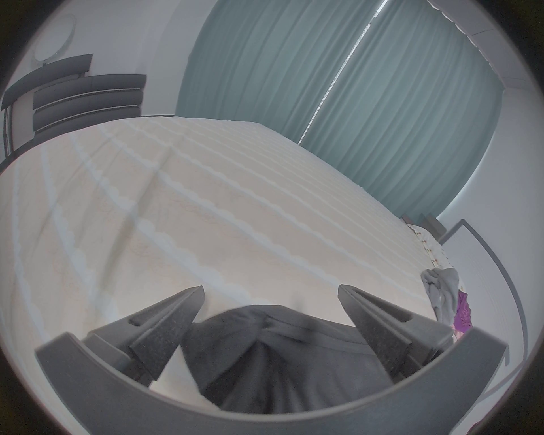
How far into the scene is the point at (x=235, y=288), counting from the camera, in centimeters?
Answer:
I'd estimate 12.4 centimeters.
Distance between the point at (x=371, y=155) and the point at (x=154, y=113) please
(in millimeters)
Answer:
I get 2399 millimeters.
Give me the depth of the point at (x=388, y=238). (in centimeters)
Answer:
Estimated at 44.2 centimeters.
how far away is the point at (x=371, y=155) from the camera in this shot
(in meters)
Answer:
I'd say 1.083 meters.
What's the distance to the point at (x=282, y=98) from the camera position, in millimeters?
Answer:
About 1077 millimeters.
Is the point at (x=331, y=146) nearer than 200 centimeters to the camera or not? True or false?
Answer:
True.
